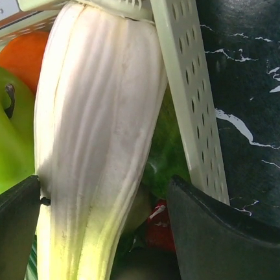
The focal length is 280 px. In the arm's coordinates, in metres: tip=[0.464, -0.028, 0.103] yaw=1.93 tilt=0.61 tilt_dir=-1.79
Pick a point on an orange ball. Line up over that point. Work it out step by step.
Orange ball: at (23, 54)
Going straight down, the gripper lands at: (103, 180)
Gap right in the picture ≈ -0.067 m
Gap up in the picture ≈ 0.052 m
Picture right, in the arm's axes = (cos(yaw), sin(yaw)) = (cos(1.93), sin(1.93)) = (-0.352, 0.936)
Picture up, in the arm's axes = (-sin(yaw), cos(yaw)) = (-0.936, -0.352)
Move = gap right × picture right + gap up × picture up = -0.067 × (-0.352, 0.936) + 0.052 × (-0.936, -0.352) = (-0.025, -0.081) m
Goal = tip + move = (0.464, -0.028) + (-0.025, -0.081) = (0.439, -0.109) m
Distance to move = √((-0.025)² + (-0.081)²) = 0.085 m
Already lined up (within 0.02 m)? 0.085 ≥ 0.02, so no
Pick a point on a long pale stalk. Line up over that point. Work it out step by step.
Long pale stalk: at (91, 135)
Going straight down, the gripper lands at: (103, 180)
Gap right in the picture ≈ 0.001 m
Gap up in the picture ≈ 0.033 m
Picture right, in the arm's axes = (cos(yaw), sin(yaw)) = (cos(1.93), sin(1.93)) = (-0.352, 0.936)
Picture up, in the arm's axes = (-sin(yaw), cos(yaw)) = (-0.936, -0.352)
Move = gap right × picture right + gap up × picture up = 0.001 × (-0.352, 0.936) + 0.033 × (-0.936, -0.352) = (-0.031, -0.011) m
Goal = tip + move = (0.464, -0.028) + (-0.031, -0.011) = (0.433, -0.039) m
Distance to move = √((-0.031)² + (-0.011)²) = 0.033 m
Already lined up (within 0.02 m)? 0.033 ≥ 0.02, so no
